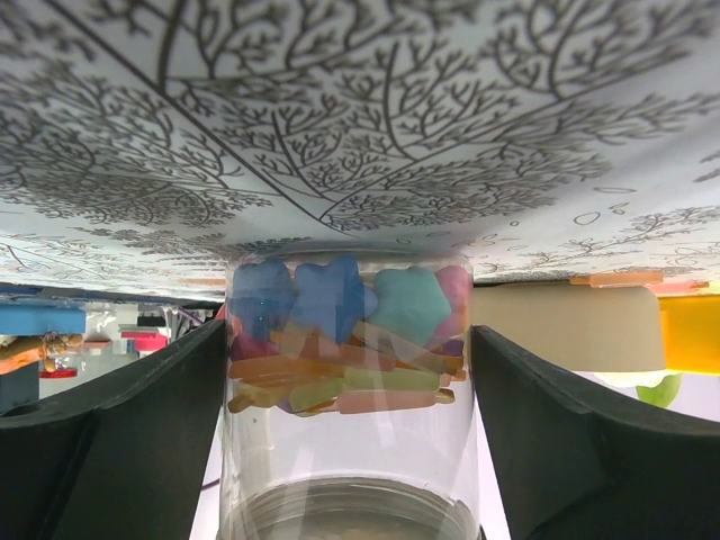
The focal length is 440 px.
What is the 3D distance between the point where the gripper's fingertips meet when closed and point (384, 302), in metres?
0.04

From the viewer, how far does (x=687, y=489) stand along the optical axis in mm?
52

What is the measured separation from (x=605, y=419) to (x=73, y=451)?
0.256 feet

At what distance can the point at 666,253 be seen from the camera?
0.443ft

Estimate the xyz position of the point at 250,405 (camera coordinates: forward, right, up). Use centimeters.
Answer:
(12.0, -2.7, -3.6)

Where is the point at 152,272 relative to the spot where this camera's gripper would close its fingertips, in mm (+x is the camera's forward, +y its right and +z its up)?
(41, -85, 19)

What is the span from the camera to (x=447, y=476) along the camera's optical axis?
0.12 m

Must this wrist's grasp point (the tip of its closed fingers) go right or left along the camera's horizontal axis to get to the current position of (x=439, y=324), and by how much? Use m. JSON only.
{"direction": "right", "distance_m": 0.026}

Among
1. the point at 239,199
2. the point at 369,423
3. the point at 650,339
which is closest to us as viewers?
the point at 239,199

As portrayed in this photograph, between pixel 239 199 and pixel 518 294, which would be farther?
pixel 518 294

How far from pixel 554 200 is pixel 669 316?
1.294ft

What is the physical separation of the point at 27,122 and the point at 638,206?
0.307ft

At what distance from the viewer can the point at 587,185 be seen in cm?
6.8

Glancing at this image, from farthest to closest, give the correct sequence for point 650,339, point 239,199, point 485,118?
1. point 650,339
2. point 239,199
3. point 485,118

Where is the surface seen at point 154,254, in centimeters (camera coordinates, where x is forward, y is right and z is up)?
(14.0, -6.2, 0.6)

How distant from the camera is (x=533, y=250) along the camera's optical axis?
0.430 feet

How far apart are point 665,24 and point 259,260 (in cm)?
10.3

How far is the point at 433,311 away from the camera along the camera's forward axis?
122 mm

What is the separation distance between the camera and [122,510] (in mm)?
75

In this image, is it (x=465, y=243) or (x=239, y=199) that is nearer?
(x=239, y=199)

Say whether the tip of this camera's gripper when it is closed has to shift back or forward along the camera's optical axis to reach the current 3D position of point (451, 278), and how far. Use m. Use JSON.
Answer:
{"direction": "back", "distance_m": 0.020}

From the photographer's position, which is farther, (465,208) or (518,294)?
(518,294)

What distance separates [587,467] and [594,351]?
16.0 cm

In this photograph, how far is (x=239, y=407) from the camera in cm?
12.3

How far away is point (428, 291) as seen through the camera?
0.400ft

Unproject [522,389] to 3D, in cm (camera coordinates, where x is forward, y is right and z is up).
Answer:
(9.3, 3.6, -2.5)

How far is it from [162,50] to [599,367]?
223mm
